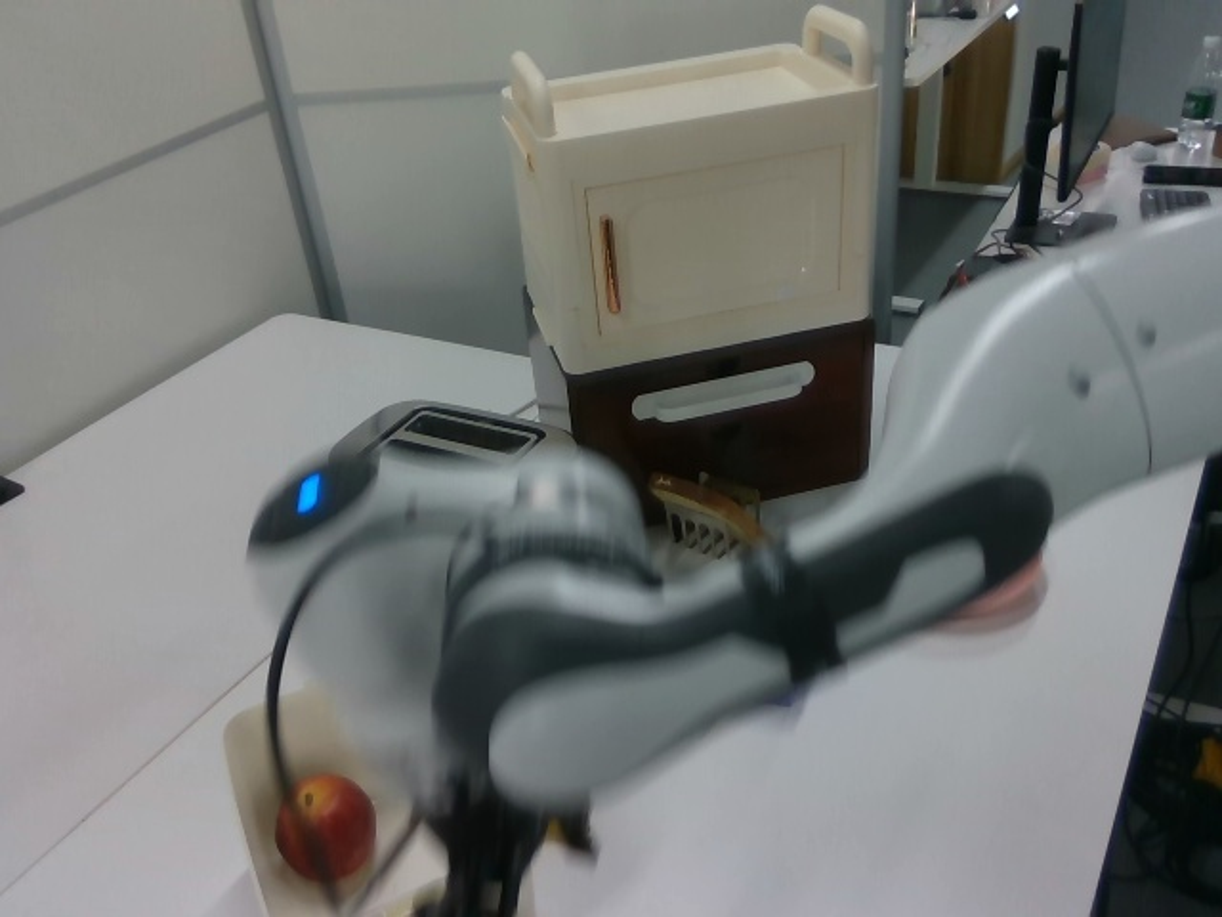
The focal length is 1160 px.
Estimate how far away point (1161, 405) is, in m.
0.465
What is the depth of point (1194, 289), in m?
0.463
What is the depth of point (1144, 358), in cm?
46.1
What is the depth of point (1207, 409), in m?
0.468
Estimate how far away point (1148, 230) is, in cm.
48.9
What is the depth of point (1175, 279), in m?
0.466
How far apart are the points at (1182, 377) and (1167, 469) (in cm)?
4.8
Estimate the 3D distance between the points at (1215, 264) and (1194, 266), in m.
0.008
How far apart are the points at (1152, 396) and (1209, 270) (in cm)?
5.6
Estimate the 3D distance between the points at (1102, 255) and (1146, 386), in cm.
6.1
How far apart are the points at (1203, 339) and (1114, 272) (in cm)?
4.4
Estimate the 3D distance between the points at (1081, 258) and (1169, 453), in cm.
8.8
